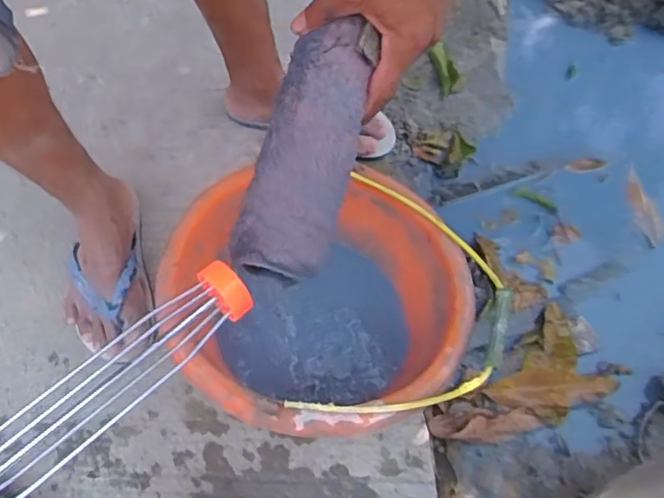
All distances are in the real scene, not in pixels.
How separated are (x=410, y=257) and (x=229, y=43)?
364 mm

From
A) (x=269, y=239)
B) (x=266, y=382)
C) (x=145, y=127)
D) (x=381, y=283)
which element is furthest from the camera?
(x=145, y=127)

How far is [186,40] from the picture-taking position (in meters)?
0.98

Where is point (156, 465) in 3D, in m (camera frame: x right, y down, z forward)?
(-0.200, 0.243, 0.666)

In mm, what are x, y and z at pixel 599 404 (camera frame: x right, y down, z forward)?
(344, 202, 863)

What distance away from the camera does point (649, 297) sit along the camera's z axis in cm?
97.6

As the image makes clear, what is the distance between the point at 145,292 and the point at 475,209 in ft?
1.80

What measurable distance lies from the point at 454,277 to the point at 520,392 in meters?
0.34

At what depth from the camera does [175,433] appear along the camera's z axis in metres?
0.68

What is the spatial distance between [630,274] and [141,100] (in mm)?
790

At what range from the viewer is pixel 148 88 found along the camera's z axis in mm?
929

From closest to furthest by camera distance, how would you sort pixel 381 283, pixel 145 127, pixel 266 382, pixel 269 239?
1. pixel 269 239
2. pixel 266 382
3. pixel 381 283
4. pixel 145 127

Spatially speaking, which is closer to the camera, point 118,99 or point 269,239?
point 269,239

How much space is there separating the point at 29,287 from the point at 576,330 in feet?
2.50

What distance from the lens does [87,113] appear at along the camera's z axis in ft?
2.96

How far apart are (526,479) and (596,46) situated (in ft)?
2.69

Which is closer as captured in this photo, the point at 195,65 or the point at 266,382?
the point at 266,382

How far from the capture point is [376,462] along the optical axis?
0.69 m

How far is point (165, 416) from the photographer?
0.69 meters

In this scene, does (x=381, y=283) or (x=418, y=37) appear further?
(x=381, y=283)

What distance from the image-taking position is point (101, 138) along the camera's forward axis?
875 mm

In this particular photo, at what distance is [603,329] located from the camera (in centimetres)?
91.8

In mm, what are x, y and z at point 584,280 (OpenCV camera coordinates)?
(368, 44, 960)
